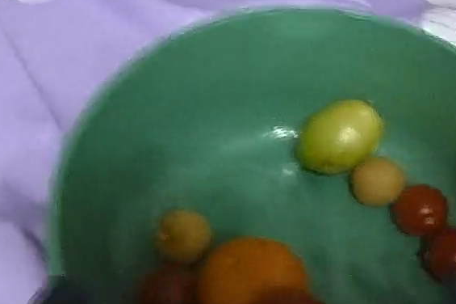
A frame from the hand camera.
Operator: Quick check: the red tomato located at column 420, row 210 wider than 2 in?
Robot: No
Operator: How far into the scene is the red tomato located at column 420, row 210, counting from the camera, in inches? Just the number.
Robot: 9.1
